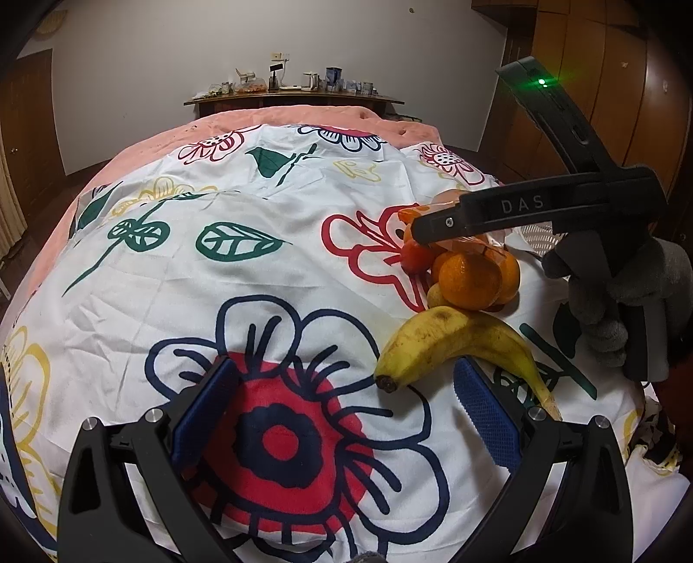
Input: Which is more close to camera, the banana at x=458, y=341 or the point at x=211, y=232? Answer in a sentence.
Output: Between the banana at x=458, y=341 and the point at x=211, y=232, the lens is nearest to the banana at x=458, y=341.
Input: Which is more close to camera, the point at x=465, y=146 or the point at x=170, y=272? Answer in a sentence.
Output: Between the point at x=465, y=146 and the point at x=170, y=272, the lens is nearest to the point at x=170, y=272.
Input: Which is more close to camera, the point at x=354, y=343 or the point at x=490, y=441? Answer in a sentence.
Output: Between the point at x=354, y=343 and the point at x=490, y=441, the lens is nearest to the point at x=490, y=441.
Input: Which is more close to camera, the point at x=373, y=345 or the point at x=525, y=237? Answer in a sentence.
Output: Between the point at x=373, y=345 and the point at x=525, y=237, the lens is nearest to the point at x=373, y=345.
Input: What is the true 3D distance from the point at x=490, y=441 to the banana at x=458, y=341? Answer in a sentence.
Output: The vector from the point at x=490, y=441 to the banana at x=458, y=341 has a length of 6.6 centimetres.
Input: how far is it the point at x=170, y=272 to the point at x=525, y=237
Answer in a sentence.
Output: Going straight from the point at x=170, y=272 to the point at x=525, y=237 covers 43.7 centimetres.
